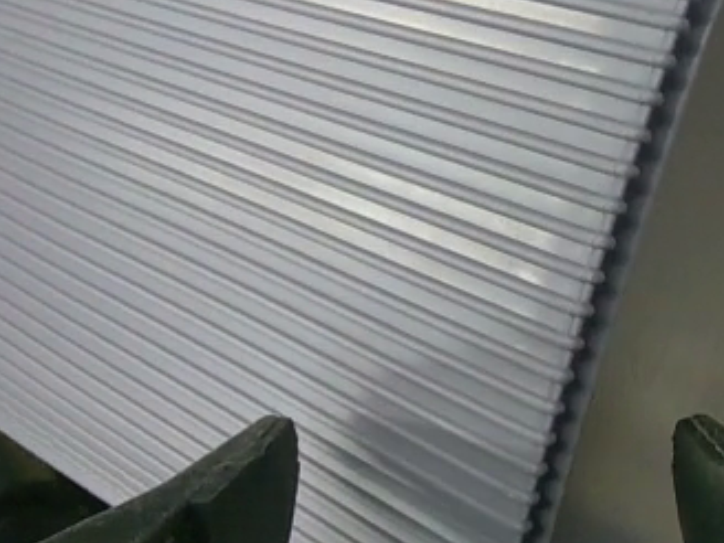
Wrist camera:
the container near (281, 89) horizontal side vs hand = left
